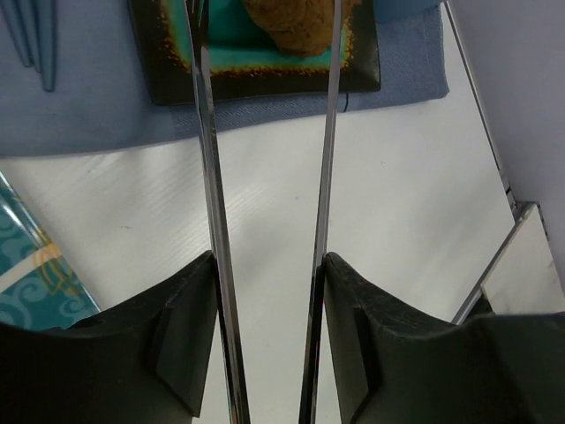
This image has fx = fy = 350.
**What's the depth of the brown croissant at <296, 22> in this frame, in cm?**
22.3

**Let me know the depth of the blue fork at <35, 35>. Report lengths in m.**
0.193

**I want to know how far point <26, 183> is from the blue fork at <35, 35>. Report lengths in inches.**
3.3

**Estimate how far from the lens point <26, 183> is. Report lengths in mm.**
201

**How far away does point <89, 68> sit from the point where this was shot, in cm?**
20.8

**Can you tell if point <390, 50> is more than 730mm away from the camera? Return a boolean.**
false

